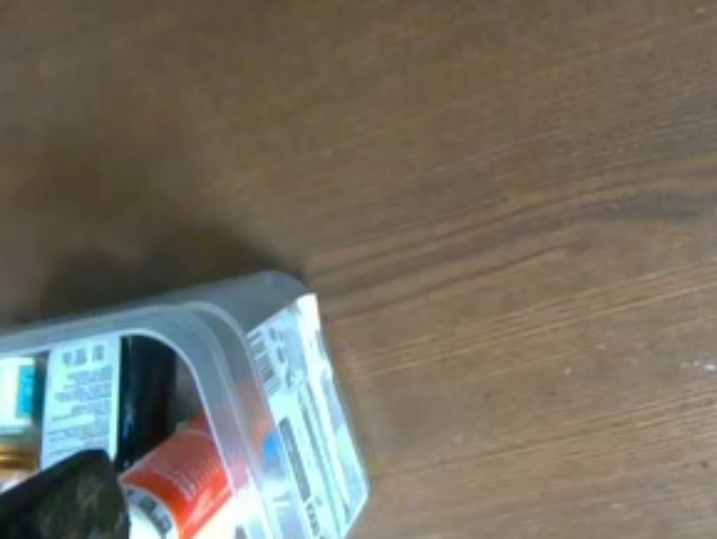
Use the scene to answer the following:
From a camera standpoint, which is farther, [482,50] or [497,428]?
[497,428]

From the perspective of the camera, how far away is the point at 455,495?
1.145 feet

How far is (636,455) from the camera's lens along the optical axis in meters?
0.32

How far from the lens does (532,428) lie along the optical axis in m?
0.33

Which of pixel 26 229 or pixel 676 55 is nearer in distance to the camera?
pixel 676 55

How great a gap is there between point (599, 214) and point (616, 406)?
7.8 centimetres

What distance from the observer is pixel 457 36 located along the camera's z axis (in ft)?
0.99

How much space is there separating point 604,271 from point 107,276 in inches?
8.54

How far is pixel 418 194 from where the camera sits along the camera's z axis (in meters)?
0.32

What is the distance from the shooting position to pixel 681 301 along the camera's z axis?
29.7 centimetres

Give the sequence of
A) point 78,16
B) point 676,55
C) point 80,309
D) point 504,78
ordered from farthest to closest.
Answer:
point 80,309
point 78,16
point 504,78
point 676,55

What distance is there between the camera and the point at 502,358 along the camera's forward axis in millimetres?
327

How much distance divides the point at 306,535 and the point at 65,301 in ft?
0.56

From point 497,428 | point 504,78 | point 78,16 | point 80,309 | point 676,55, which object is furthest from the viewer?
point 80,309

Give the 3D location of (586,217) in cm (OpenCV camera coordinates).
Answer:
(8.8, -2.0, 30.2)

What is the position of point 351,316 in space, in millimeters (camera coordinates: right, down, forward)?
(-1, 19, 346)

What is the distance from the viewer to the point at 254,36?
0.33m

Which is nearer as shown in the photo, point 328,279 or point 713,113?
point 713,113

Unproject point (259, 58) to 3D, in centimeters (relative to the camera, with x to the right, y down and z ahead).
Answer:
(-3.9, -8.6, 33.3)

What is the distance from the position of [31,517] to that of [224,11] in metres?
0.28

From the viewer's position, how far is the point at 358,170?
33.0cm

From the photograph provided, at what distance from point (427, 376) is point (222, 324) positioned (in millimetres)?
106
